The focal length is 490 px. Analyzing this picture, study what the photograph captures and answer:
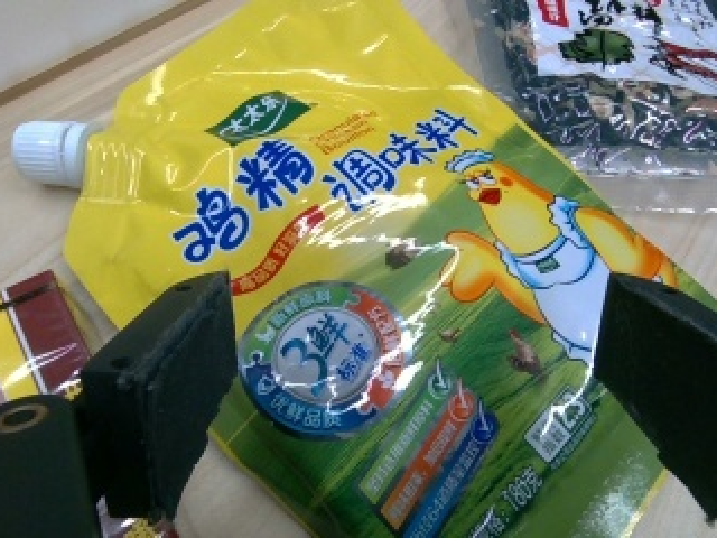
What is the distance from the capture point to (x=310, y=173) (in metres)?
0.151

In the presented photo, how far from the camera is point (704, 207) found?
186 mm

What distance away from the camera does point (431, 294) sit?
0.130 meters

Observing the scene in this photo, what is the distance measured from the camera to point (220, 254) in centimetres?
14.2

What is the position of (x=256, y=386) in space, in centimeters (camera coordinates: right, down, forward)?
(-2.5, 2.9, 12.0)

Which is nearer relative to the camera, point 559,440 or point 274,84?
point 559,440

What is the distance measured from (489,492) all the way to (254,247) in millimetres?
89

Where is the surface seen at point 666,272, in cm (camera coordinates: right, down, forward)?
(9.3, 0.1, 14.3)

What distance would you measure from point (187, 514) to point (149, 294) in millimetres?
57

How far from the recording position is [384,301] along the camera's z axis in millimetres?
129

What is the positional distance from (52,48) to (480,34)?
170 millimetres

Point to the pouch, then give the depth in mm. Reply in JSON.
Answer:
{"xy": [370, 225], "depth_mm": 142}

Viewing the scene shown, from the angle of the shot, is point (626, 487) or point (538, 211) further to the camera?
point (538, 211)

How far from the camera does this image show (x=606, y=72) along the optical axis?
202mm

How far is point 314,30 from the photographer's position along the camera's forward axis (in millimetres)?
187

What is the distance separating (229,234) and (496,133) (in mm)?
97

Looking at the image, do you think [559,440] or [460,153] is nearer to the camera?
[559,440]

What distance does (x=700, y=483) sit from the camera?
0.069m
